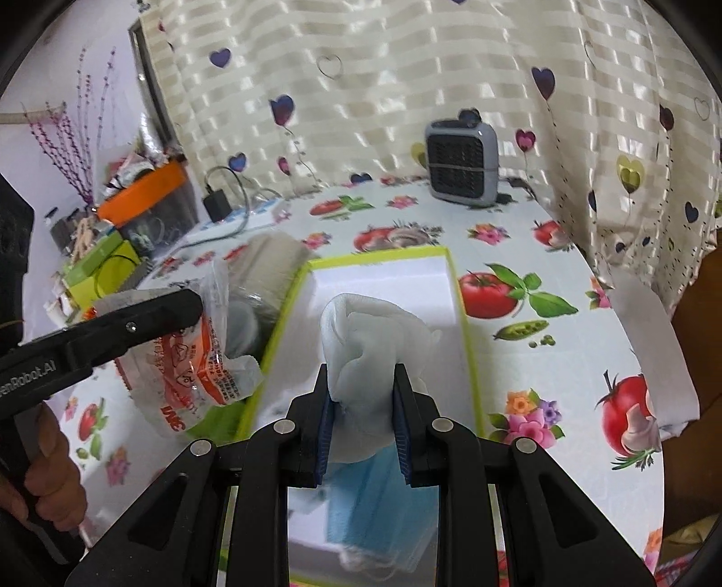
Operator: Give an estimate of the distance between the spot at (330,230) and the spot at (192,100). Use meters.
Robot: 0.49 meters
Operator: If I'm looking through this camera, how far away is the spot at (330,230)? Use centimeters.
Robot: 42 centimeters
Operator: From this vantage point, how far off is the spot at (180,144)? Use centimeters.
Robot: 51 centimeters
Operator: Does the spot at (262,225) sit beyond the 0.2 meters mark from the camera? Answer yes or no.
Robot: yes
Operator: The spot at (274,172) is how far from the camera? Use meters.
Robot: 0.57 meters
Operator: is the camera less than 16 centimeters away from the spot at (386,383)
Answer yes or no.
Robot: yes
